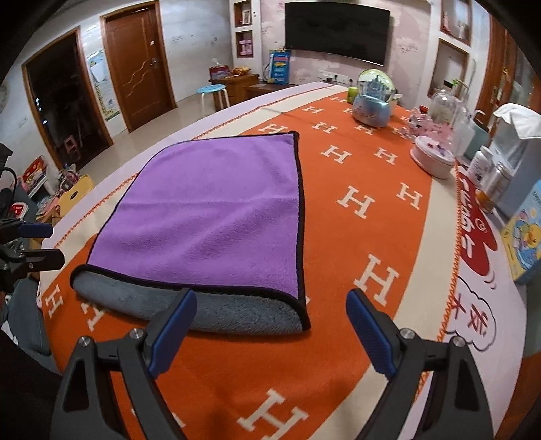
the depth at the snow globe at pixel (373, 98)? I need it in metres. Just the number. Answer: 0.378
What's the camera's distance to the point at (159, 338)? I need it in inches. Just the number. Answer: 2.7
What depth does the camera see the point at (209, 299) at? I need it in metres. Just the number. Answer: 0.173
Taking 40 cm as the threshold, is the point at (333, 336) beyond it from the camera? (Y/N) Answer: N
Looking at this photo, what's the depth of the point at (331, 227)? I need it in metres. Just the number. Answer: 0.241
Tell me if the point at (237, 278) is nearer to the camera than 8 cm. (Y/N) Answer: N
